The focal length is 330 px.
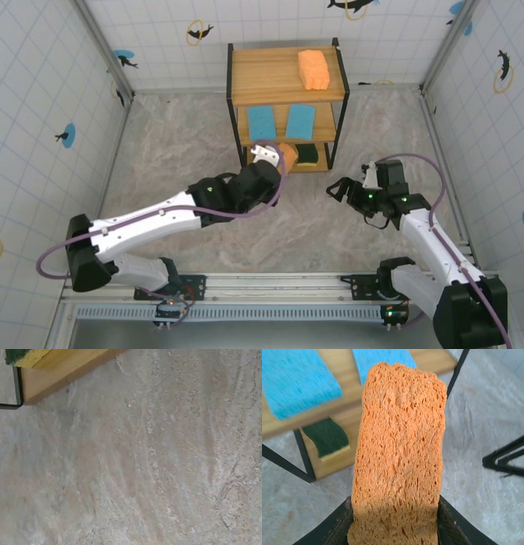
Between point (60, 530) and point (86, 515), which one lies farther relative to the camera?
point (60, 530)

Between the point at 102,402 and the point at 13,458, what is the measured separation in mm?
194

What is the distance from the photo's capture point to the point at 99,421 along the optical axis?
28.6 centimetres

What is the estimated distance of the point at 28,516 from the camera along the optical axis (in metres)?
0.398

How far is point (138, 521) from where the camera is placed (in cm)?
24.9

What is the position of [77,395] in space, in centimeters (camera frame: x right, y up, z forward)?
(-4.7, 4.7, 31.1)

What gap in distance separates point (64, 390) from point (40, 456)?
8.3 centimetres

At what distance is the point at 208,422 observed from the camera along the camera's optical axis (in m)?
0.199

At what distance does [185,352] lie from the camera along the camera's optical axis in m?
0.213

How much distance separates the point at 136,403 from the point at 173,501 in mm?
79

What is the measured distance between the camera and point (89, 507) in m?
0.299

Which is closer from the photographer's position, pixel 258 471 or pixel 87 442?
pixel 258 471

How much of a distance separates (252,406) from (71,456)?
0.192 meters

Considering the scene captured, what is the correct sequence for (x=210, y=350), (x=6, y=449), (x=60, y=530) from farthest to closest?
(x=6, y=449) > (x=60, y=530) > (x=210, y=350)

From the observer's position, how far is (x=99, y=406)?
28.5 centimetres

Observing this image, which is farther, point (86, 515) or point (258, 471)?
point (86, 515)

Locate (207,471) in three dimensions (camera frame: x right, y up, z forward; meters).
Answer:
(0.048, -0.015, 0.200)

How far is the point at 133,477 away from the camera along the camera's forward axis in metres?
0.253

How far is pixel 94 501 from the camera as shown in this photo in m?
0.293

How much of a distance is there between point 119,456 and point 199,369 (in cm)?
9.8

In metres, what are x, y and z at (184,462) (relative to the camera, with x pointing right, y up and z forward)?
(0.036, -0.010, 0.214)

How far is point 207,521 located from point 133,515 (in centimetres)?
7.1

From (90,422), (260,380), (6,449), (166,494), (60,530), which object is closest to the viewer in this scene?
(260,380)
